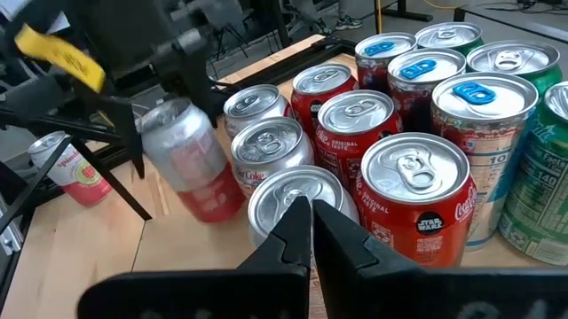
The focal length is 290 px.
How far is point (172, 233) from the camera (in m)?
0.335
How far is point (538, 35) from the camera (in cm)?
21.3
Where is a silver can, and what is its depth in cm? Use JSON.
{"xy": [271, 146], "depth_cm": 20.4}
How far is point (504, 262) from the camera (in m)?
0.219
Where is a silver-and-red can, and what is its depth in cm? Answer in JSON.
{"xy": [184, 151], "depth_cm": 25.1}
